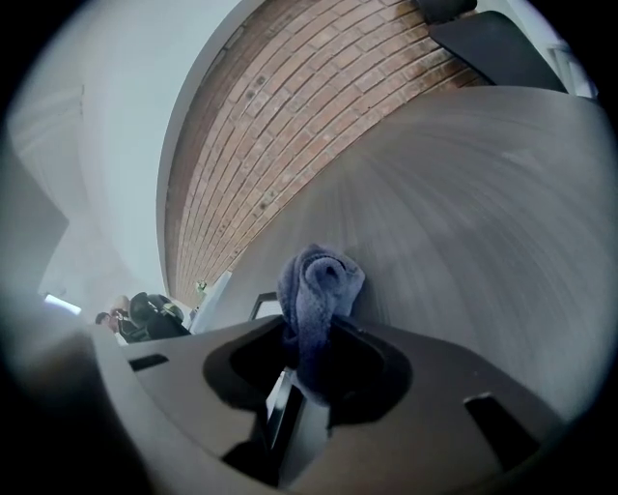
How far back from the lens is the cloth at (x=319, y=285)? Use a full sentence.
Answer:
Looking through the camera, the cloth at (x=319, y=285) is about 10.6 cm away.
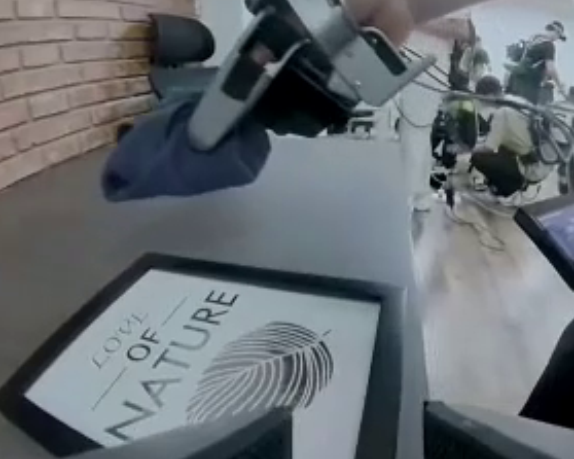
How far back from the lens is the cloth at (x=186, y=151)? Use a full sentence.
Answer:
Looking through the camera, the cloth at (x=186, y=151) is about 22.9 cm away.
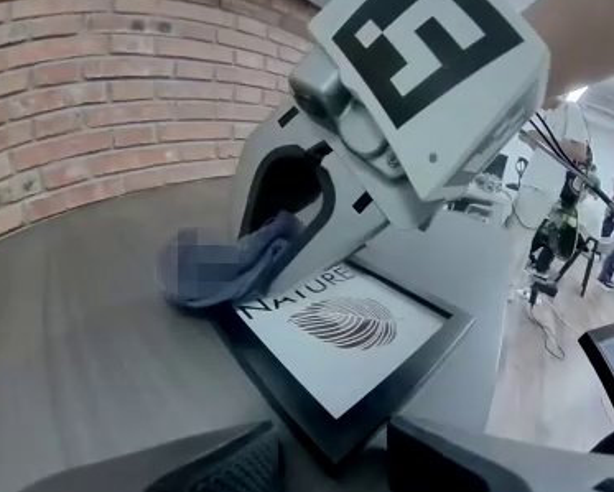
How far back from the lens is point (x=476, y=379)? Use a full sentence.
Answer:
Looking through the camera, point (x=476, y=379) is about 12.1 cm away.
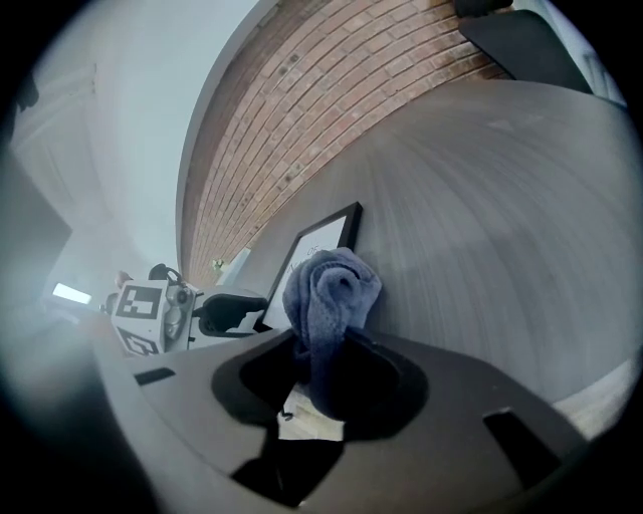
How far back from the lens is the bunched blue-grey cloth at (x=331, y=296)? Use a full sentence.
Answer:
Looking through the camera, the bunched blue-grey cloth at (x=331, y=296) is about 10.3 cm away.
